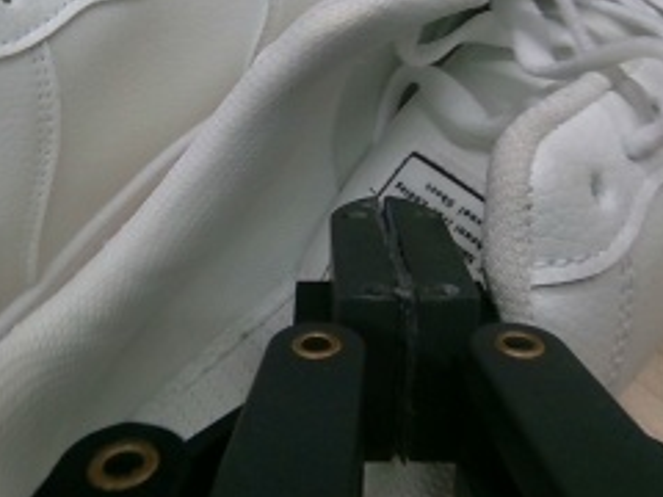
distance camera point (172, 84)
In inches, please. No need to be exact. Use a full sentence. The camera sees point (172, 84) at a depth of 6in.
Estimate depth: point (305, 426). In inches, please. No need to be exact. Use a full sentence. The distance from the camera to point (305, 426) is 2in.
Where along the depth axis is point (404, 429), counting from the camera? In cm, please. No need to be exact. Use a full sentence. The distance from the camera to point (404, 429) is 8cm.
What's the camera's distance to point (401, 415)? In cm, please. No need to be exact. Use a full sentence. The camera is separated from point (401, 415) by 8cm.
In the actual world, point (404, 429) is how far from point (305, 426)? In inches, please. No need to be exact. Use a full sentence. The vector from point (404, 429) to point (305, 426) has a length of 1in.
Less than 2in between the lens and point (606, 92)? no
